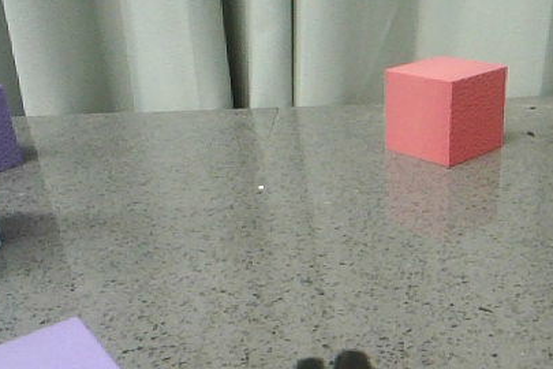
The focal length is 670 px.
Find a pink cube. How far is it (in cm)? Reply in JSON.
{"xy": [445, 101], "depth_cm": 44.6}
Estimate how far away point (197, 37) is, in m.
0.607
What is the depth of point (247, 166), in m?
0.481
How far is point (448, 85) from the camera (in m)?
0.441
